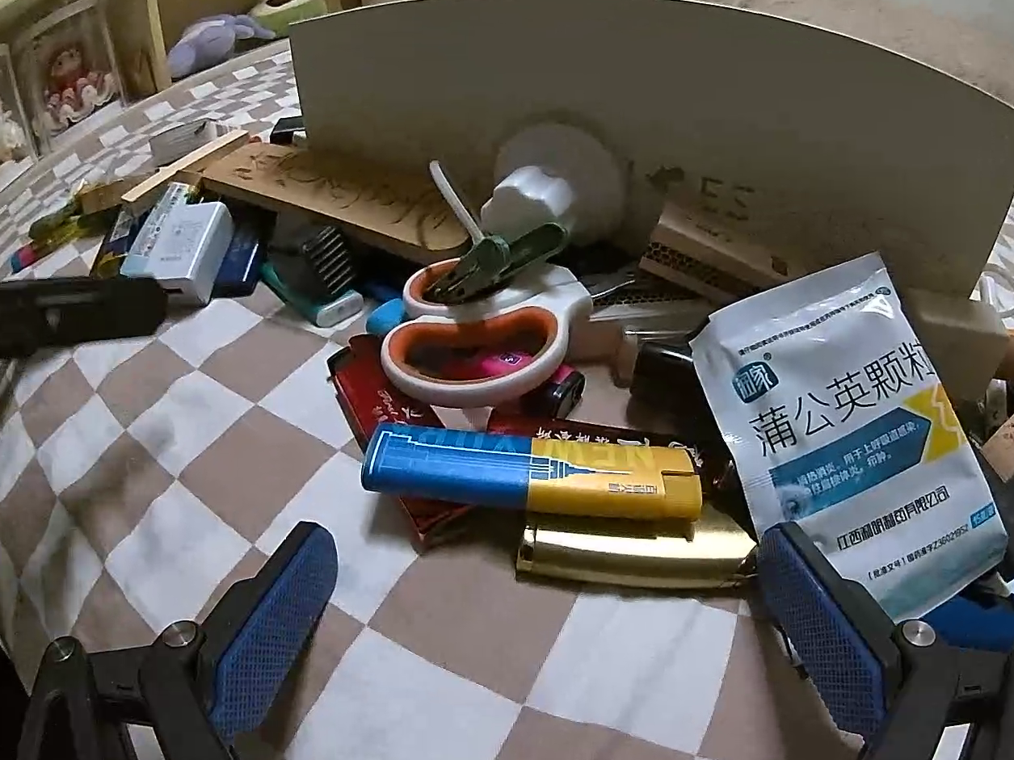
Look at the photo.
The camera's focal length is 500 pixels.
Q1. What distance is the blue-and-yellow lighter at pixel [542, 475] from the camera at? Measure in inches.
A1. 4.3 in, roughly.

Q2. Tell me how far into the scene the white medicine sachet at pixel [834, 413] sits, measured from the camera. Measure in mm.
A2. 113 mm, roughly.

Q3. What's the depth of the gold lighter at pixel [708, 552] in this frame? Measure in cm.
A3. I'd say 10.8 cm.

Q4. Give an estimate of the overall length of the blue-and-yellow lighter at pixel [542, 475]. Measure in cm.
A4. I'd say 7.8 cm.

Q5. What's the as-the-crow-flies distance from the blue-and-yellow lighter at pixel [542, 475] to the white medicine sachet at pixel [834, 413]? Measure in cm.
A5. Looks like 7.6 cm.

